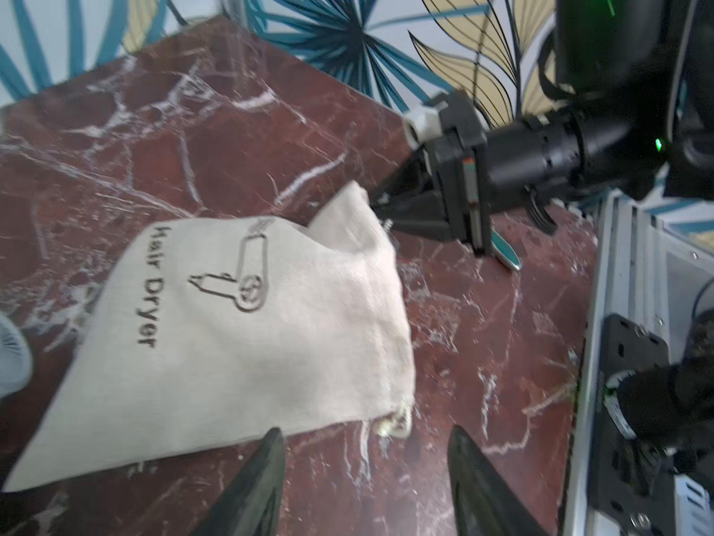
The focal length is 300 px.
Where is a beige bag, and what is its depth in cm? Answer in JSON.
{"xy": [250, 331], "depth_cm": 19.8}
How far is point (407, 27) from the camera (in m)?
0.45
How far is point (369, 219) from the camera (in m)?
0.20
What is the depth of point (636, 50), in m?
0.15
